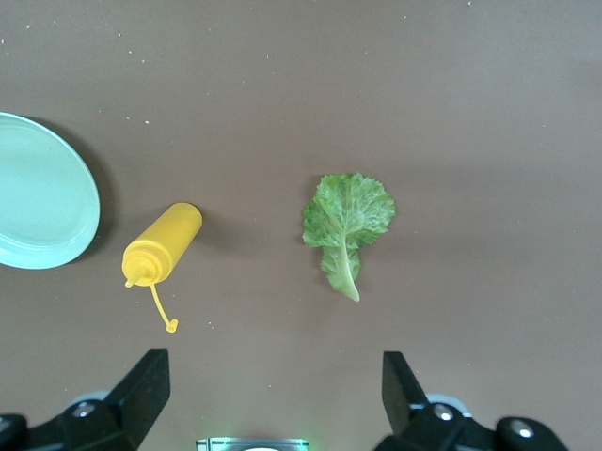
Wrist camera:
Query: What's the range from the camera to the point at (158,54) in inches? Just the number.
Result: 16.2
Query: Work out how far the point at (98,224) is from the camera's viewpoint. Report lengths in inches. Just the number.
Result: 19.0
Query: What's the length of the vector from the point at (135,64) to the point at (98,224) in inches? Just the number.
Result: 8.3
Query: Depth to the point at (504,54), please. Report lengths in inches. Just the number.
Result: 16.6
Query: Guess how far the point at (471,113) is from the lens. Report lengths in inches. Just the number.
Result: 17.5
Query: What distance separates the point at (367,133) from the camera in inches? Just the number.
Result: 17.7
